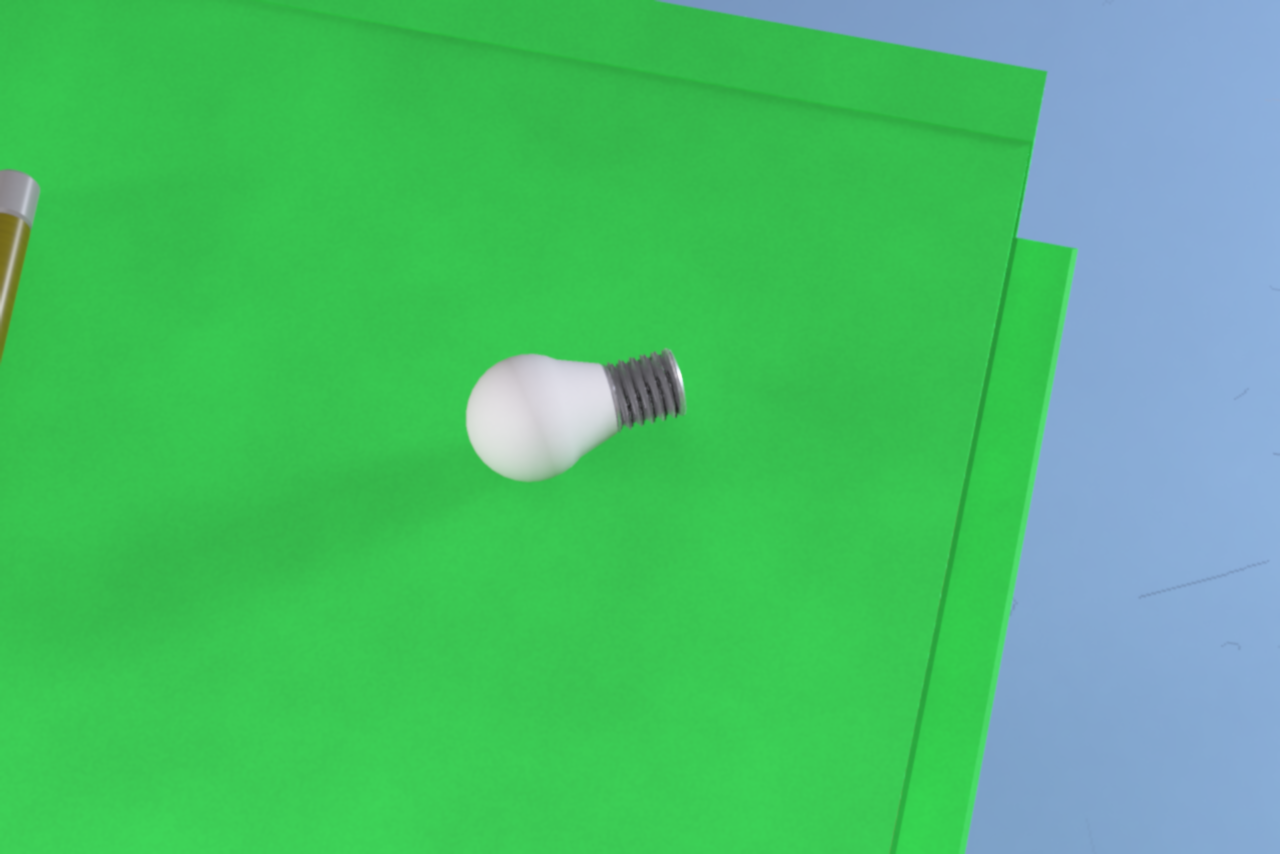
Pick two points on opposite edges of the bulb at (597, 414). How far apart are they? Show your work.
True span: about 3.6 cm
Opposite edges: (466, 420), (685, 411)
Apparent span = sqrt((685 - 466)^2 + (420 - 411)^2) = 219 px
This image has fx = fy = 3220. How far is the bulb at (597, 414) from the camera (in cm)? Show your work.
Distance = focal length * true span / apparent span = 3220 * 3.6 / 219 = 52.9 cm
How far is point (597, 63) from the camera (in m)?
0.580
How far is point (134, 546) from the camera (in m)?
0.531
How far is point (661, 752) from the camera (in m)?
0.513
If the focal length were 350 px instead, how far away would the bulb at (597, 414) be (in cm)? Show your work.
Distance = focal length * true span / apparent span = 350 * 3.6 / 219 = 5.8 cm
